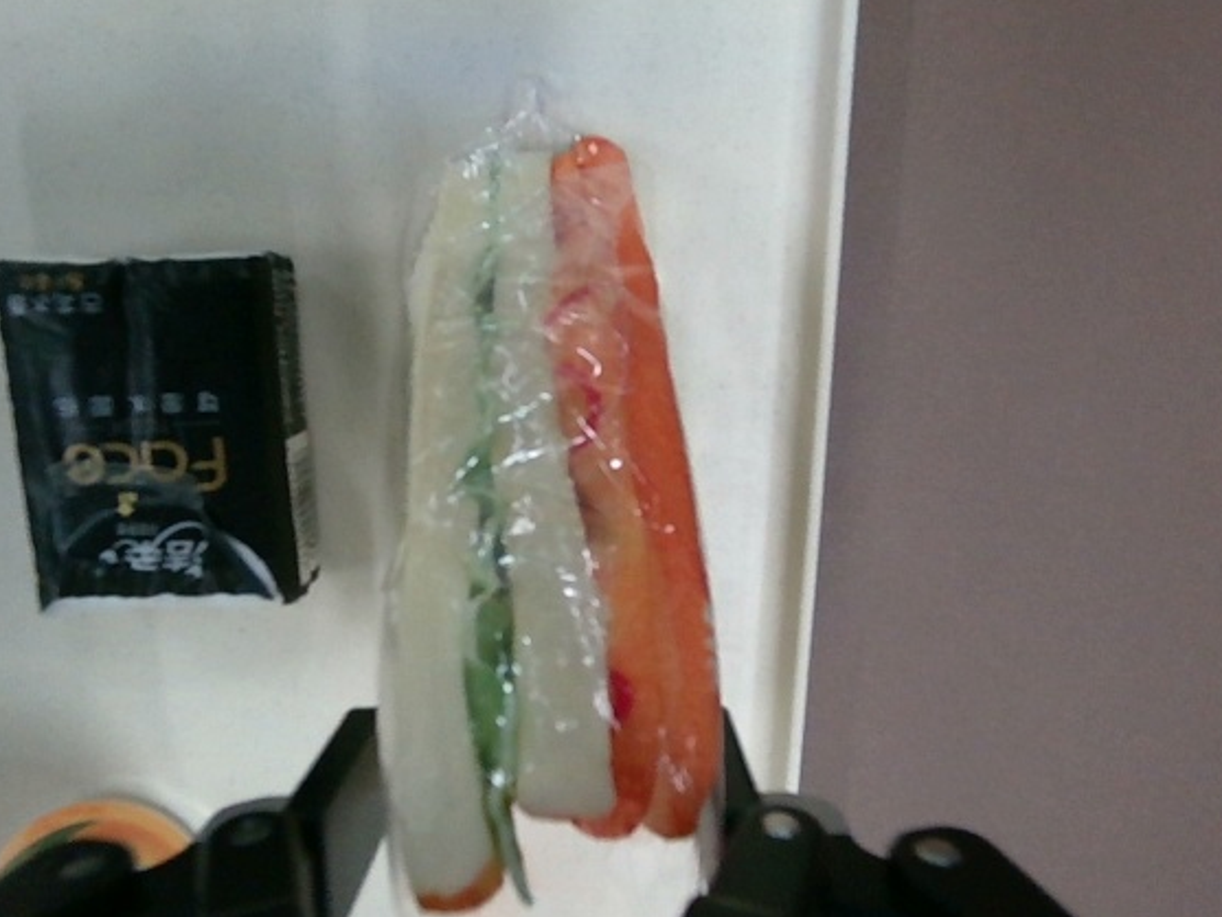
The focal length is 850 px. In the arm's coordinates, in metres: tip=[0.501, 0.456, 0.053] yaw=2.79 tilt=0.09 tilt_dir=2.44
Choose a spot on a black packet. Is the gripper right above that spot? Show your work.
Black packet: at (156, 382)
Spot straight below the gripper: (540, 626)
Gap right in the image ≈ -0.074 m
Gap up in the image ≈ 0.065 m
Image right, in the arm's axes = (cos(yaw), sin(yaw)) = (cos(2.79), sin(2.79)) = (-0.939, 0.344)
Image up, in the arm's axes = (-sin(yaw), cos(yaw)) = (-0.344, -0.939)
Move = gap right × image right + gap up × image up = -0.074 × (-0.939, 0.344) + 0.065 × (-0.344, -0.939) = (0.047, -0.086) m
Goal = tip + move = (0.501, 0.456) + (0.047, -0.086) = (0.548, 0.370) m
Length of the move = √(0.047² + (-0.086)²) = 0.098 m
Lined up (within 0.02 m)? 0.098 ≥ 0.02, so no
